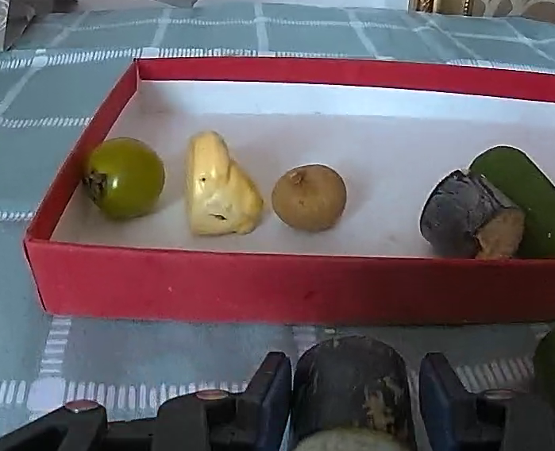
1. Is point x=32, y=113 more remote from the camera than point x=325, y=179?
yes
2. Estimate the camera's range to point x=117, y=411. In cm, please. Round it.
about 18 centimetres
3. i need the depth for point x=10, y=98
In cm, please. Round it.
about 38 centimetres
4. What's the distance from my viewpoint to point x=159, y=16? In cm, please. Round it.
about 54 centimetres
